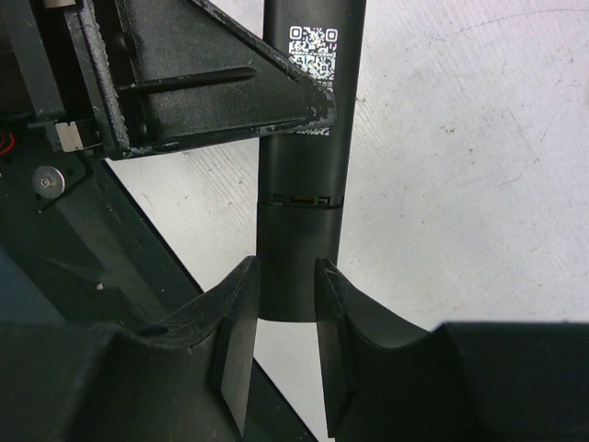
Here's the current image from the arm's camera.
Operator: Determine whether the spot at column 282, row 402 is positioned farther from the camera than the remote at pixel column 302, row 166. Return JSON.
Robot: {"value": true}
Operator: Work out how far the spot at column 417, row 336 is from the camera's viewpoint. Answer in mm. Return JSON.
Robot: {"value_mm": 70}
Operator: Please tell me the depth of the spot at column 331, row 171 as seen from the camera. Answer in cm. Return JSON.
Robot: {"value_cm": 15.6}
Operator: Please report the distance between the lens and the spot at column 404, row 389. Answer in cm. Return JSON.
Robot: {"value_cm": 4.4}
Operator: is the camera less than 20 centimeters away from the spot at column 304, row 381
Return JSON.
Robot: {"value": false}
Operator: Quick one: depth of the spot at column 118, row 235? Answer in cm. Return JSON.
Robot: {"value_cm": 33.8}
